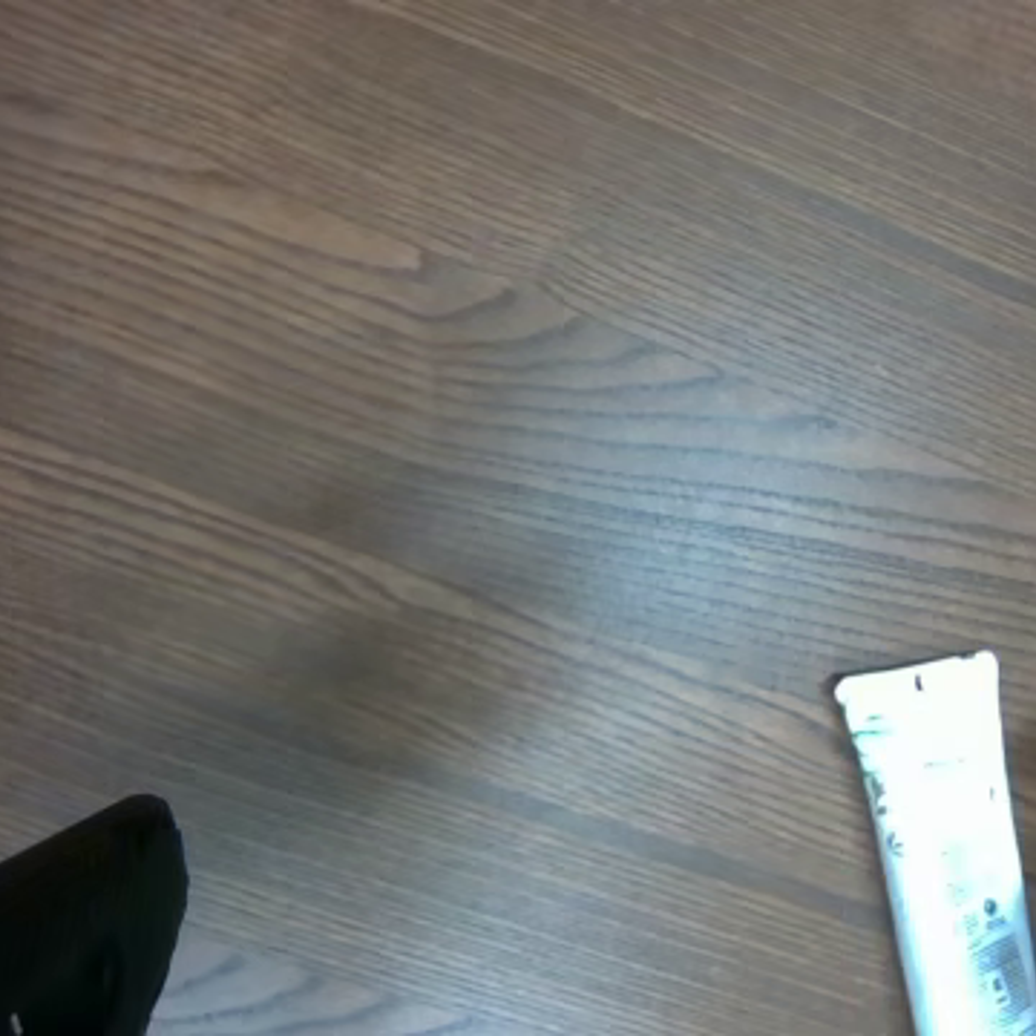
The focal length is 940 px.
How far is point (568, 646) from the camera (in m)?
0.384
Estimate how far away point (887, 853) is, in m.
0.403
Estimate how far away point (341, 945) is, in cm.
36.7
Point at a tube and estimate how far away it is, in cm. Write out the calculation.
Position in the image: (922, 709)
Edges: (881, 860), (1015, 842)
Size in the image = sqrt((1015 - 881)^2 + (860 - 842)^2) = 135 px
Physical size ≈ 6.1 cm
Distance = focal length * physical size / size in the image = 940 * 6.1 / 135 = 42.5 cm
